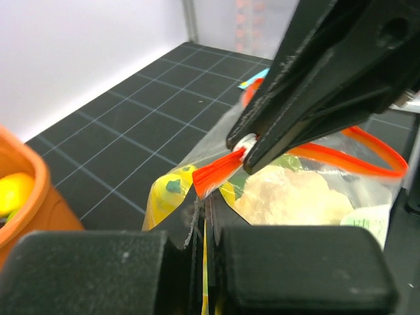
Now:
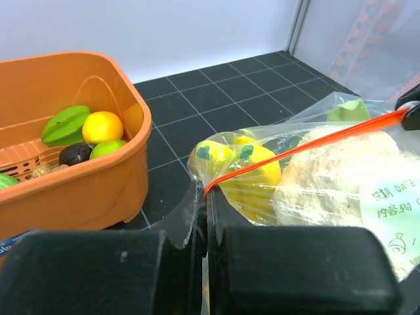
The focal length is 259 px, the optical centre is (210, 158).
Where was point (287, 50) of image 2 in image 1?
[190, 39]
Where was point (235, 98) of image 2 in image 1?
[152, 105]
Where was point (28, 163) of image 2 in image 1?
out of view
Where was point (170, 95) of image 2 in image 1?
[86, 127]
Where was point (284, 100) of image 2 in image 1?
[201, 89]
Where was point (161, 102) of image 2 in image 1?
[78, 138]
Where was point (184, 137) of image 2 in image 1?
[113, 165]
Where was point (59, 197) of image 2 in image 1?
out of view
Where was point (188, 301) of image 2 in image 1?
on the gripper
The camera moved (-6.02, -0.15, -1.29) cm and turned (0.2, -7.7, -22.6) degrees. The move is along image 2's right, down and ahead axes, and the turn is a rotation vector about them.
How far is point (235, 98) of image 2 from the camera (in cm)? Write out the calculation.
In image 1: (152, 105)
Lens distortion: small
With the camera's turn undone = (152, 105) rotated by (-0.2, 7.7, 22.6) degrees = (211, 95)
Parallax in x = 211 - 235 = -24 px
Pixels from centre = 211 - 210 = 1 px
Depth = (focal length · move right - pixels from centre · move ahead) / parallax = (259 · (-6.02) - 1 · (-1.29)) / (-24) = (-1559.18 - (-1.29)) / (-24) = -1557.89 / (-24) = 64.9 cm
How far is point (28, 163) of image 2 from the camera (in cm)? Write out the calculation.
In image 1: out of view, so can't triangulate
Depth ≈ 44.2 cm
